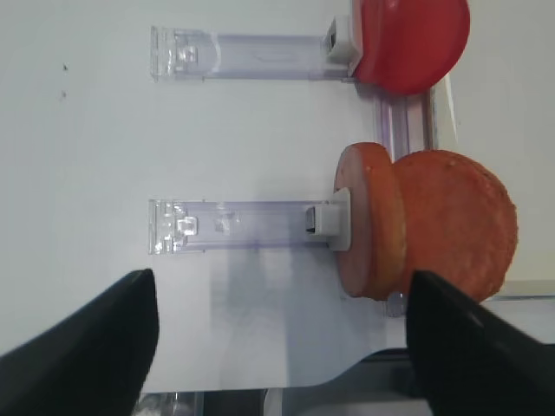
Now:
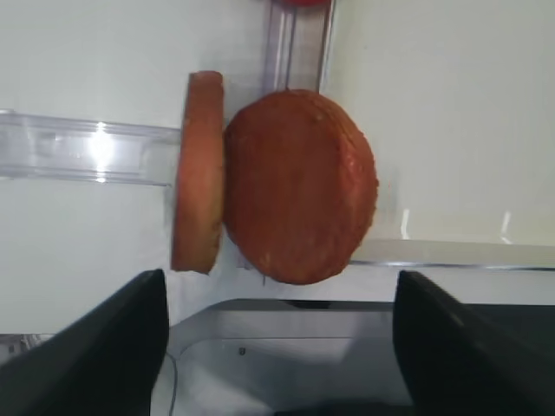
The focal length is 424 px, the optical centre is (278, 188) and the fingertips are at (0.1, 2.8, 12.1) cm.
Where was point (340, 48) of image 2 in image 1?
[442, 125]
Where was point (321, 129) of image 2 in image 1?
[456, 171]
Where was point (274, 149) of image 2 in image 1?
[416, 196]
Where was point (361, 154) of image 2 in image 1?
[496, 183]
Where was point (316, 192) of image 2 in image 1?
[463, 221]
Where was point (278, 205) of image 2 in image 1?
[430, 239]
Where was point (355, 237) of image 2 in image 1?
[509, 251]
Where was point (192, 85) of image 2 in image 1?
[360, 148]
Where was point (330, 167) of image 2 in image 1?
[472, 198]
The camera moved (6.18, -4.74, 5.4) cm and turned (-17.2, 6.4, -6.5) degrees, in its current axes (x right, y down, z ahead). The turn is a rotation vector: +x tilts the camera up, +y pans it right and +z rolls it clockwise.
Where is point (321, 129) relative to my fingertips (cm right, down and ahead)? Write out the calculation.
In image 1: (456, 171)
Lens distortion: small
Corrected for the turn = (456, 171) rotated by (17.2, -6.4, 6.5) degrees = (418, 60)
Disparity in x = 418 - 321 = 97 px
Pixels from centre = 418 - 278 = 140 px
Depth = (focal length * move right - pixels from centre * move ahead) / disparity = (424 * 6.18 - 140 * 5.4) / 97 = (2620.32 - 756) / 97 = 1864.32 / 97 = 19.2 cm
Right of the camera = (x - centre x) * depth / focal length = (321 - 278) * 19.2 / 424 = 1.9 cm
Down from the camera = (y - centre y) * depth / focal length = (129 - 188) * 19.2 / 424 = -2.7 cm
From the fingertips = (right, down, depth) - fingertips = (1.9, -2.7, 19.2) - (0.1, 2.8, 12.1) = (1.8, -5.5, 7.1) cm
Between the fingers? no
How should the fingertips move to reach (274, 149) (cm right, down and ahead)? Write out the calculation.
In image 1: (416, 196)
Lens distortion: small
Corrected for the turn = (416, 196) rotated by (17.2, -6.4, 6.5) degrees = (374, 81)
Disparity in x = 374 - 274 = 100 px
Pixels from centre = 374 - 278 = 96 px
Depth = (focal length * move right - pixels from centre * move ahead) / disparity = (424 * 6.18 - 96 * 5.4) / 100 = (2620.32 - 518.4) / 100 = 2101.92 / 100 = 21.0 cm
Right of the camera = (x - centre x) * depth / focal length = (274 - 278) * 21.0 / 424 = -0.2 cm
Down from the camera = (y - centre y) * depth / focal length = (149 - 188) * 21.0 / 424 = -1.9 cm
From the fingertips = (right, down, depth) - fingertips = (-0.2, -1.9, 21.0) - (0.1, 2.8, 12.1) = (-0.3, -4.7, 8.9) cm
Between the fingers? no
